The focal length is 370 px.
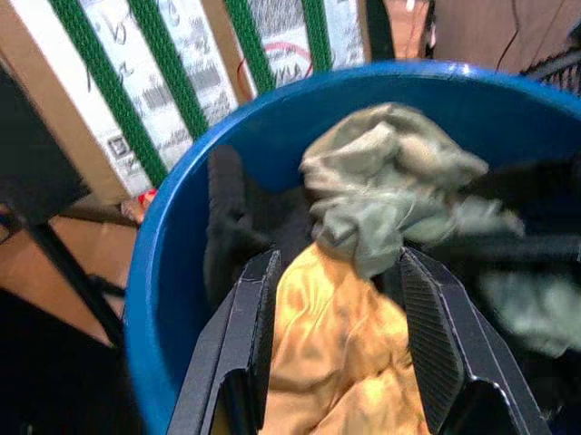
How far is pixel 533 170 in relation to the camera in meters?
0.22

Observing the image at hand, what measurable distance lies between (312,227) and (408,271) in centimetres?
15.6

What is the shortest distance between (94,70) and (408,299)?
220mm

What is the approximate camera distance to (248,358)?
0.07m

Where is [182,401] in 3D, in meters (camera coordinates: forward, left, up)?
(0.062, 0.019, -0.032)

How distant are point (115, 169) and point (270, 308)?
201 mm

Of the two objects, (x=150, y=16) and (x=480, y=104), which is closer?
(x=150, y=16)

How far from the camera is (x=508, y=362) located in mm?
67

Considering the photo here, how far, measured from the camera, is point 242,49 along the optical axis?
24.8cm

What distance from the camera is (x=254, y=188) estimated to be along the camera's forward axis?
251 millimetres

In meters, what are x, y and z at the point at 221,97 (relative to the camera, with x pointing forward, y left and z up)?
(0.256, 0.051, 0.083)

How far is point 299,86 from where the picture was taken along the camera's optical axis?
0.26 m

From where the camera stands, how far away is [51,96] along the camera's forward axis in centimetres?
21.6

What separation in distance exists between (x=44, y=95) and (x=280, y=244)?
0.17 meters

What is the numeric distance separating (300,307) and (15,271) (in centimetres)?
92.8

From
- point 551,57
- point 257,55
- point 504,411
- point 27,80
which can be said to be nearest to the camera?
point 504,411

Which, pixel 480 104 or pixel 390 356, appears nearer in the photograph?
pixel 390 356

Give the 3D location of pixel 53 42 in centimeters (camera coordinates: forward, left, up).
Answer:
(20.6, 13.5, 9.8)

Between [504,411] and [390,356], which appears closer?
[504,411]

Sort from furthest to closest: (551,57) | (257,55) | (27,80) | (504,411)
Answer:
(551,57) > (257,55) > (27,80) > (504,411)

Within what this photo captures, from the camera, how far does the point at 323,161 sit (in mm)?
265

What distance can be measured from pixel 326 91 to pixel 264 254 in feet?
0.64

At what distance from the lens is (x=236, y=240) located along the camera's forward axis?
212 mm
